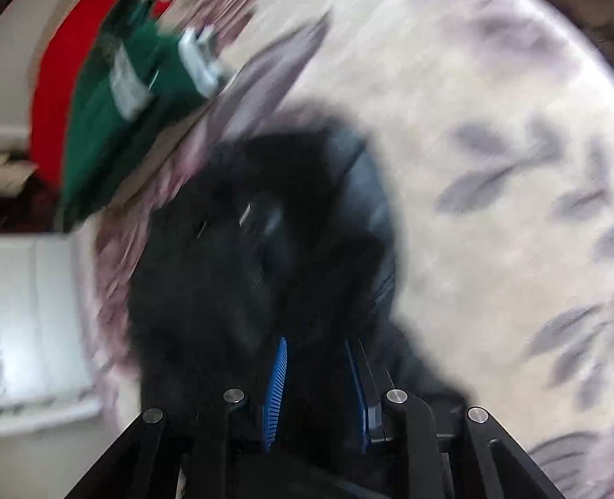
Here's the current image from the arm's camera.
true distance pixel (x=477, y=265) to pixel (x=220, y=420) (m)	0.164
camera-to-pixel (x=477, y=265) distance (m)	0.149
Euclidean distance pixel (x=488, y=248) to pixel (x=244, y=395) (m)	0.160
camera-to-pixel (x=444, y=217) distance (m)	0.164
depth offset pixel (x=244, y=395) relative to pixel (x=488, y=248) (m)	-0.067
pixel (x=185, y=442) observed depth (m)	0.059
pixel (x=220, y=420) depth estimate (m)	0.065
